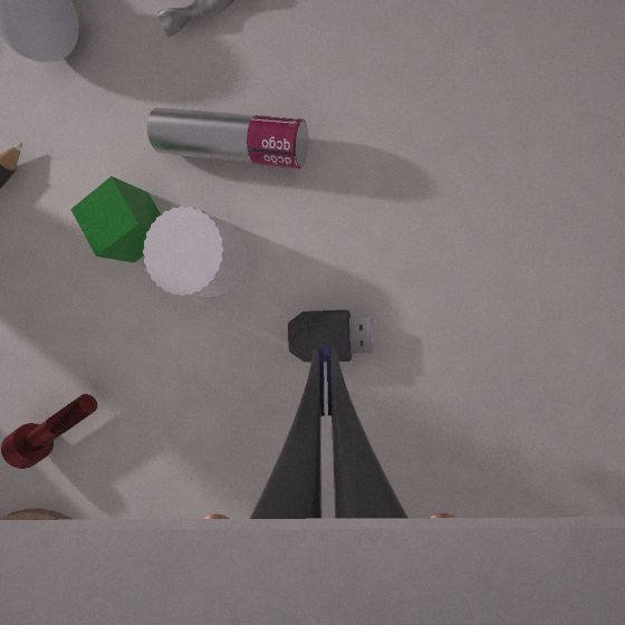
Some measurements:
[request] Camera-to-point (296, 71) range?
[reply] 6.5 in.
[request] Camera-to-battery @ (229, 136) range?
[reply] 6.1 in.
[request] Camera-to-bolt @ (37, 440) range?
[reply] 7.2 in.
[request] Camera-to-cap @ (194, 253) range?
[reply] 6.0 in.
